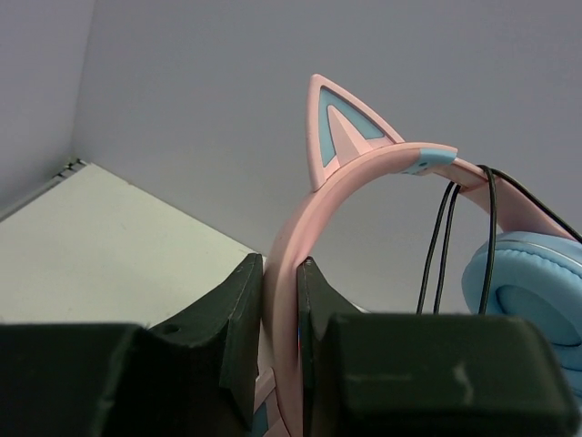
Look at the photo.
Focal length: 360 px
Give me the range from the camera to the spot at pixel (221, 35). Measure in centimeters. ~57.8 centimeters.
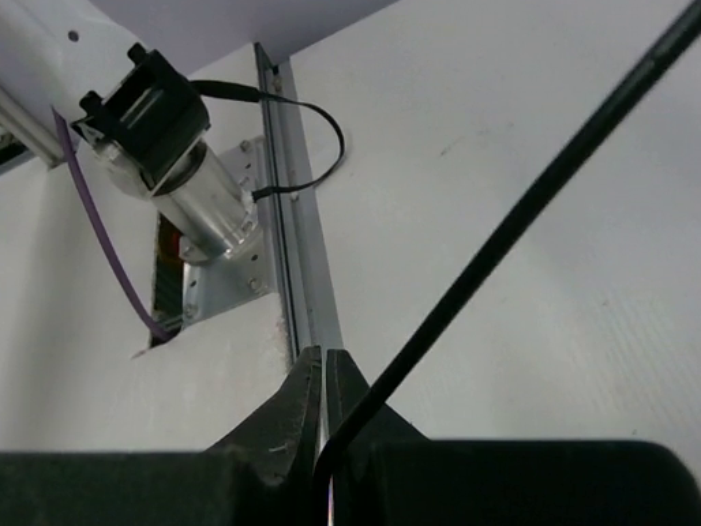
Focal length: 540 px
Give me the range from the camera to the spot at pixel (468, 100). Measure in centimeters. ~45.9 centimeters.
